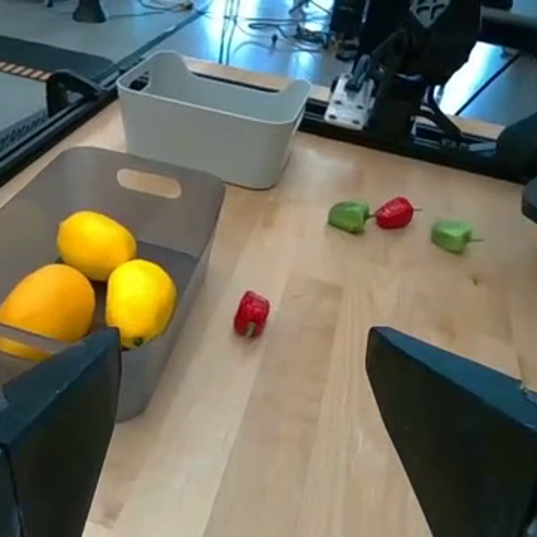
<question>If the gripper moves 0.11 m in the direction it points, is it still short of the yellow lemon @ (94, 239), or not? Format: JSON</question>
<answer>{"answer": true}</answer>
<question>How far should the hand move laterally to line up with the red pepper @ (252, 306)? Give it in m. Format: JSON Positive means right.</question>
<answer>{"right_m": 0.026}</answer>
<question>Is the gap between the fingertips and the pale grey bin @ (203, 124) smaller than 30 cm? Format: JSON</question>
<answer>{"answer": false}</answer>
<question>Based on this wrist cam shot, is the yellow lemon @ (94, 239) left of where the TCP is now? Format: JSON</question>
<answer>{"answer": true}</answer>
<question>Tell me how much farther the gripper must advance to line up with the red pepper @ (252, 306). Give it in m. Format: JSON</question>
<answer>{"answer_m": 0.232}</answer>
